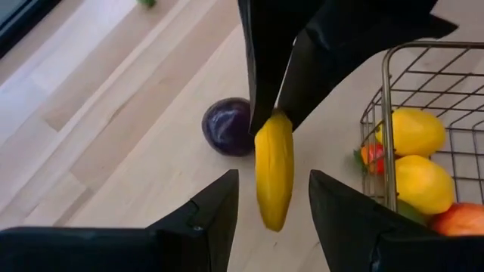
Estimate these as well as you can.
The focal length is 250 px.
Query: how far from the onion are the gripper tips right now
(Use can't see it if it's out of view.)
Result: around 14.5 centimeters
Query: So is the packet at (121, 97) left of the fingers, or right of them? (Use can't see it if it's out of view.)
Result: can't see it
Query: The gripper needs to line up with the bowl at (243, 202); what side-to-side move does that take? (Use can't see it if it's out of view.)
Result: can't see it
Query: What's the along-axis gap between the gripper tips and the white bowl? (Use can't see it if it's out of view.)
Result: can't see it
